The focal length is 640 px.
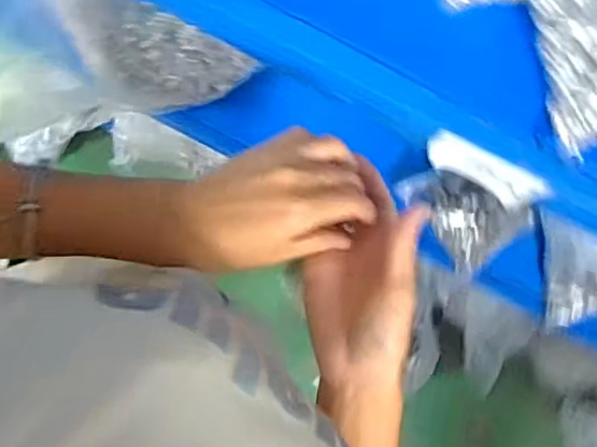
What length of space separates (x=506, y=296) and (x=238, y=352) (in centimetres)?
85.6

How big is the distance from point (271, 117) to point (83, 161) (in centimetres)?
70.6

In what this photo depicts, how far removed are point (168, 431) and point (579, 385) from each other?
129.8 cm

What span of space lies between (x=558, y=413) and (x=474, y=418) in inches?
7.53

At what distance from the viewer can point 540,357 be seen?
1359 mm

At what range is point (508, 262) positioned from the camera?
105.3cm

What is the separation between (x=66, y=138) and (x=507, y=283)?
0.921 m

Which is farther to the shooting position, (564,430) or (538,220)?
(564,430)

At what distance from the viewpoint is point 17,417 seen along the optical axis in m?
0.222

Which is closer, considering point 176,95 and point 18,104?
point 176,95

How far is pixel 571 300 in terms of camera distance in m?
0.856

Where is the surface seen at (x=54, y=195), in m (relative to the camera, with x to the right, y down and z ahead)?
(-0.137, -0.016, 0.356)

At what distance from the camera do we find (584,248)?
0.817 metres

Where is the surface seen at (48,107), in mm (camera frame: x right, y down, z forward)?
(-510, -237, 1283)

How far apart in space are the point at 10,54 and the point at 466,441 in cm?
129.9

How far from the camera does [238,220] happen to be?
0.356 m

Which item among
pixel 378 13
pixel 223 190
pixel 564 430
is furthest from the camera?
pixel 564 430

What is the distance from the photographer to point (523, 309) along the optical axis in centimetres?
108.1

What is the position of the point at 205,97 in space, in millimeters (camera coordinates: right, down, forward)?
(-120, -164, 812)

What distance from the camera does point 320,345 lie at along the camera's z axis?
1.339 feet

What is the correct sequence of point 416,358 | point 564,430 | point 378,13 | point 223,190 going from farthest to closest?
point 564,430
point 416,358
point 378,13
point 223,190

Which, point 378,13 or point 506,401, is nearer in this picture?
point 378,13

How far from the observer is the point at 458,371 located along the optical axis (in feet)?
3.639
